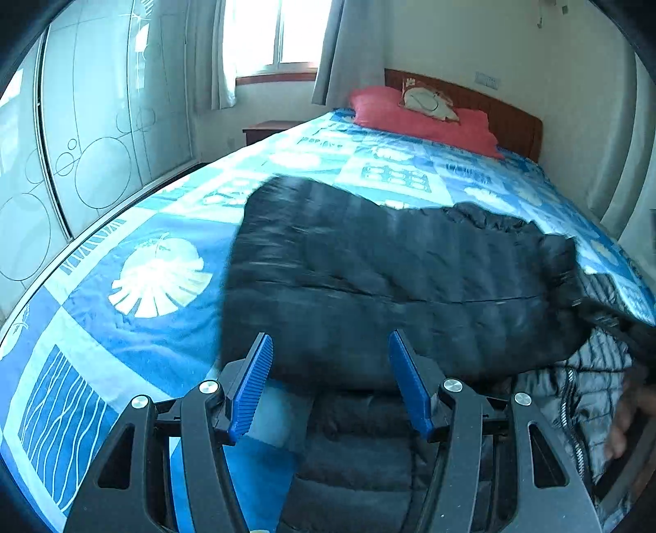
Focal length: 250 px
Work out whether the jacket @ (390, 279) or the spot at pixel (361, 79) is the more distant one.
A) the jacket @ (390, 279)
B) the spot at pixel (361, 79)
B
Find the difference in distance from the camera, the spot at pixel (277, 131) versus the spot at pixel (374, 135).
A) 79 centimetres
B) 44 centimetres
B
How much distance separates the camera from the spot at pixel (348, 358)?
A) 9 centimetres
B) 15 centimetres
B
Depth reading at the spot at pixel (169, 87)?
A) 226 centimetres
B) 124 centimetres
B
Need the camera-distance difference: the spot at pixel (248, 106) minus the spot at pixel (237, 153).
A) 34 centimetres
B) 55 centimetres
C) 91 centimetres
C
